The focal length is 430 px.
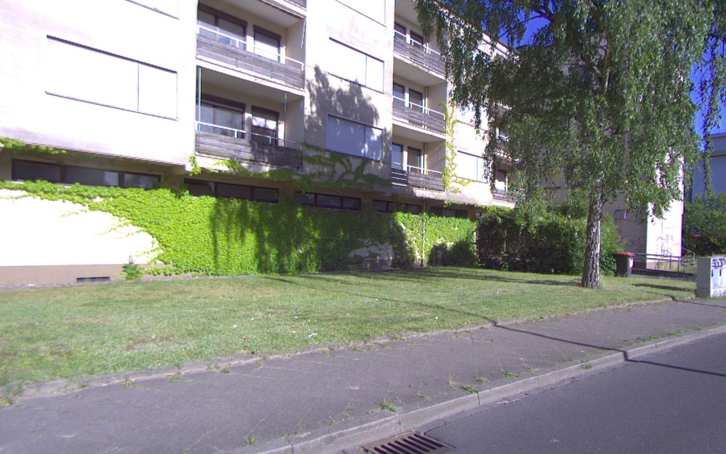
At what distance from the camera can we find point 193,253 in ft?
46.3

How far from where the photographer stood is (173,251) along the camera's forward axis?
13.7 meters

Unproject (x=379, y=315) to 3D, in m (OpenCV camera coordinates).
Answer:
(0.29, 1.46, 7.28)

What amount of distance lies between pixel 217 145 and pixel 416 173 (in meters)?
9.48

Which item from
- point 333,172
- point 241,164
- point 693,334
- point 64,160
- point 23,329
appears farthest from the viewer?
point 333,172

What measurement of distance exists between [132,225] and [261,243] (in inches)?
168

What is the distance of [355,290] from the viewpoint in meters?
10.4

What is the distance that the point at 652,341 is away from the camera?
646 cm

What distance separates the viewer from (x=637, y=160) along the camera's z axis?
435 inches

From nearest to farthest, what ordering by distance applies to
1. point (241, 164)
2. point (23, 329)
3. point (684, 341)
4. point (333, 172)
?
1. point (23, 329)
2. point (684, 341)
3. point (241, 164)
4. point (333, 172)

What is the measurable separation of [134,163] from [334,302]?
27.6ft

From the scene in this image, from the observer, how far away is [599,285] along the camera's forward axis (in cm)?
1203

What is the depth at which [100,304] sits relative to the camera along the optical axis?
793 cm

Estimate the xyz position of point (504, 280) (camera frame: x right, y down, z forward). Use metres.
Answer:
(4.47, 1.63, 13.27)

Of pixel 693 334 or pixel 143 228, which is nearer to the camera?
pixel 693 334

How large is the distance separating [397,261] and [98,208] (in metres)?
12.5

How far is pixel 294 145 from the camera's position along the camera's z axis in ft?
52.0

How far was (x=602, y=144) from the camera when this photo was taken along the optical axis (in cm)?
1061

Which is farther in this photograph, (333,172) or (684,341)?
(333,172)

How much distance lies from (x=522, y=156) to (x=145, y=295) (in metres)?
9.34

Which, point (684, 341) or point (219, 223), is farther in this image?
point (219, 223)

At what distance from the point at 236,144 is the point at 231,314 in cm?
953

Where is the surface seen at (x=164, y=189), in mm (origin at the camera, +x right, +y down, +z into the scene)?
(-6139, -1104, 13582)
